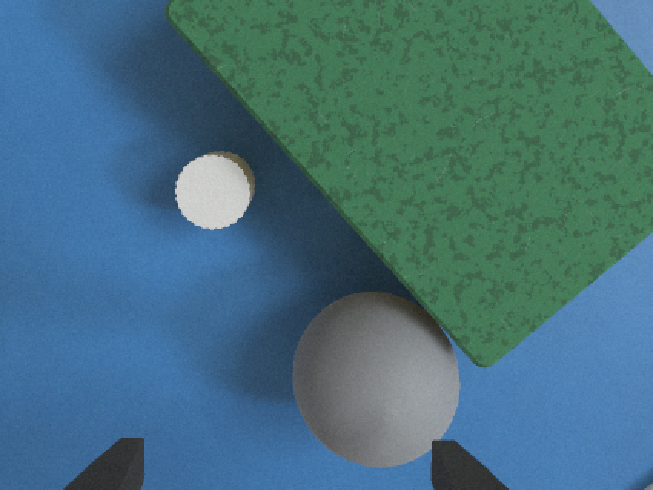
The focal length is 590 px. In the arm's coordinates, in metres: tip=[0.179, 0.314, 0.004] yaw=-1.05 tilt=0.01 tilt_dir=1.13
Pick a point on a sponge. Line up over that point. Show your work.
Sponge: at (443, 80)
Going straight down, the gripper lands at: (289, 344)
Error right in the image ≈ 0.032 m
Error up in the image ≈ 0.072 m
Image right, in the arm's axes = (cos(yaw), sin(yaw)) = (cos(-1.05), sin(-1.05)) = (0.498, -0.867)
Image up, in the arm's axes = (-sin(yaw), cos(yaw)) = (0.867, 0.498)
Move = error right × image right + error up × image up = 0.032 × (0.498, -0.867) + 0.072 × (0.867, 0.498) = (0.078, 0.008) m
New position = tip + move = (0.179, 0.314) + (0.078, 0.008) = (0.257, 0.322) m
Length of the move = √(0.078² + 0.008²) = 0.078 m
Lined up before the move (within 0.02 m)? 0.078 ≥ 0.02, so no
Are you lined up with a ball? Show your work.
Ball: at (375, 380)
Going straight down, the gripper lands at: (289, 344)
Error right in the image ≈ 0.018 m
Error up in the image ≈ 0.008 m (measured parallel to the ground, though from here the point appears below the landing spot)
Image right, in the arm's axes = (cos(yaw), sin(yaw)) = (cos(-1.05), sin(-1.05)) = (0.498, -0.867)
Image up, in the arm's axes = (-sin(yaw), cos(yaw)) = (0.867, 0.498)
Move = error right × image right + error up × image up = 0.018 × (0.498, -0.867) + 0.008 × (0.867, 0.498) = (0.016, -0.012) m
New position = tip + move = (0.179, 0.314) + (0.016, -0.012) = (0.195, 0.302) m
Length of the move = √(0.016² + (-0.012)²) = 0.02000 m
Lined up (within 0.02 m)? 0.02000 ≥ 0.02, so no
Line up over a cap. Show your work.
Cap: at (215, 189)
Going straight down, the gripper lands at: (289, 344)
Error right in the image ≈ -0.018 m
Error up in the image ≈ 0.046 m
Image right, in the arm's axes = (cos(yaw), sin(yaw)) = (cos(-1.05), sin(-1.05)) = (0.498, -0.867)
Image up, in the arm's axes = (-sin(yaw), cos(yaw)) = (0.867, 0.498)
Move = error right × image right + error up × image up = -0.018 × (0.498, -0.867) + 0.046 × (0.867, 0.498) = (0.031, 0.039) m
New position = tip + move = (0.179, 0.314) + (0.031, 0.039) = (0.210, 0.353) m
Length of the move = √(0.031² + 0.039²) = 0.050 m
Lined up before the move (within 0.02 m)? 0.050 ≥ 0.02, so no
